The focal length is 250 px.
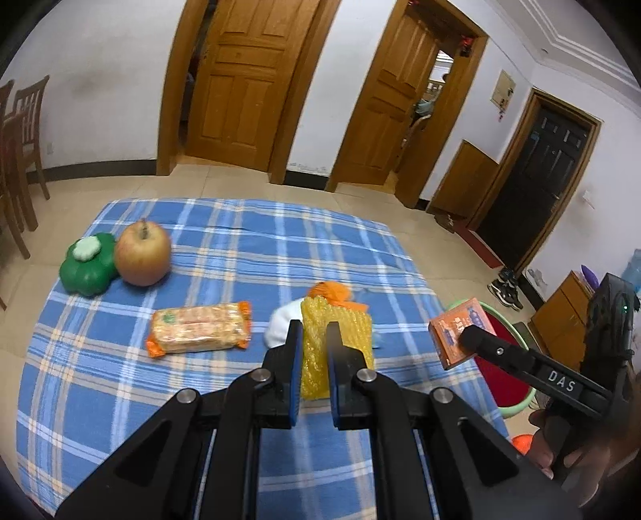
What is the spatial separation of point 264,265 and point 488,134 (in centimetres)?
271.5

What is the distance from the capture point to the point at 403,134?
2.178 m

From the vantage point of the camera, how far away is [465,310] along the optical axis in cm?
17.8

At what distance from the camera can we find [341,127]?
62.78 inches

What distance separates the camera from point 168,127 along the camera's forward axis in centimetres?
126.0

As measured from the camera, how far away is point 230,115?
1598 millimetres

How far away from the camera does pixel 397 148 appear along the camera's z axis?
2276 millimetres

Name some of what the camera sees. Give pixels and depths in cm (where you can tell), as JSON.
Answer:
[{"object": "yellow foam net", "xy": [354, 328]}, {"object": "green toy", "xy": [88, 263]}, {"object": "cracker packet", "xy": [198, 328], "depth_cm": 19.1}, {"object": "orange wrapper", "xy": [332, 291], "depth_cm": 27.3}, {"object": "white tissue wad", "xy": [280, 324], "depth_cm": 21.3}, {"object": "apple", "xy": [143, 256], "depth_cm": 19.4}]

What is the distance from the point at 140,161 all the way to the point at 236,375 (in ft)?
6.101

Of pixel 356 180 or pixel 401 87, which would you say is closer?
pixel 401 87

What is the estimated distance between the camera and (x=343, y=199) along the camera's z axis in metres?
1.914

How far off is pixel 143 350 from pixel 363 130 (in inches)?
87.37

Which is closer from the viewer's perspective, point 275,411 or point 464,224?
point 275,411

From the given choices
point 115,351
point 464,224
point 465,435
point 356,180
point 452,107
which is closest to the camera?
point 465,435

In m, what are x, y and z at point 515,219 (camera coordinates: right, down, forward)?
(2.185, -0.501, 2.039)

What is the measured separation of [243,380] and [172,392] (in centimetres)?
14.4

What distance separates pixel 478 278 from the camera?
1.680m

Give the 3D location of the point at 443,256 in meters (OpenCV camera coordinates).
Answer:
(0.973, -0.062, 1.736)
